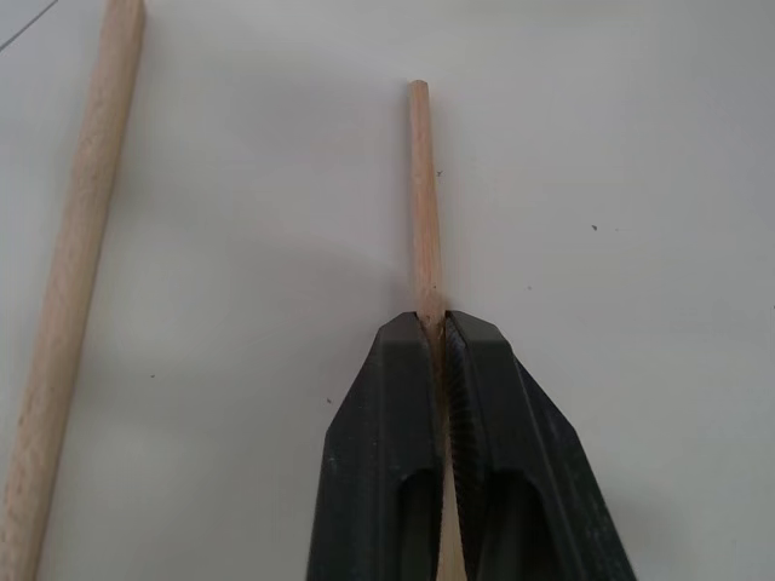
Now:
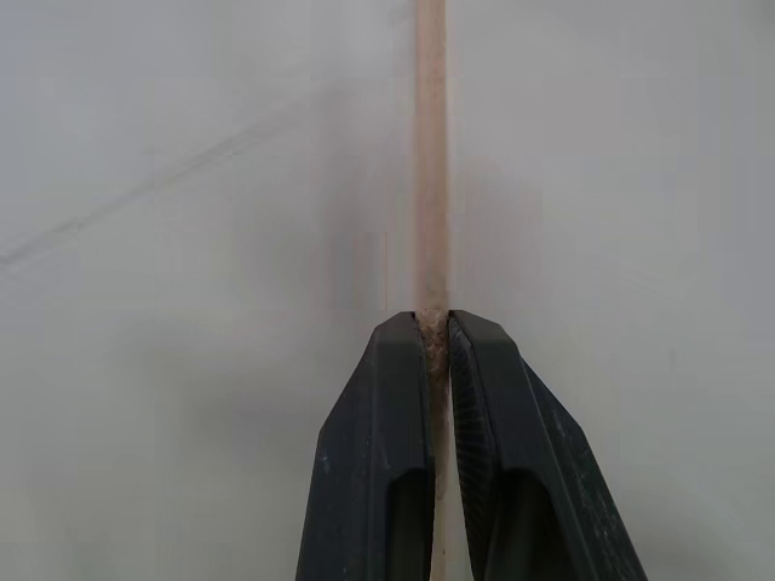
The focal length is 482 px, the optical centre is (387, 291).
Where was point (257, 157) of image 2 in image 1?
out of view
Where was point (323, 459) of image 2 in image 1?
on the gripper
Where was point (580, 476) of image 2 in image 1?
on the gripper
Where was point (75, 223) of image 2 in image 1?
out of view
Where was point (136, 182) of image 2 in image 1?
out of view
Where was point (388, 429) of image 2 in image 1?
on the gripper
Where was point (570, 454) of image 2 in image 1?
on the gripper
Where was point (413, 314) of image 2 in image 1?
on the gripper
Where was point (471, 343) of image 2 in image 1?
on the gripper
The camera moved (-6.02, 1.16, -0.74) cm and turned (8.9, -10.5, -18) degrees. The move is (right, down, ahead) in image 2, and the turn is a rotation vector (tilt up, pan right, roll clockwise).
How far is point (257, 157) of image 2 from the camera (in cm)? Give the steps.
Match in image 1: out of view, so can't triangulate
Depth by eye ≈ 13.6 cm
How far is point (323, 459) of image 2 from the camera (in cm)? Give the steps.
Match in image 1: it moves with the camera, so can't triangulate
Depth by eye ≈ 6.2 cm
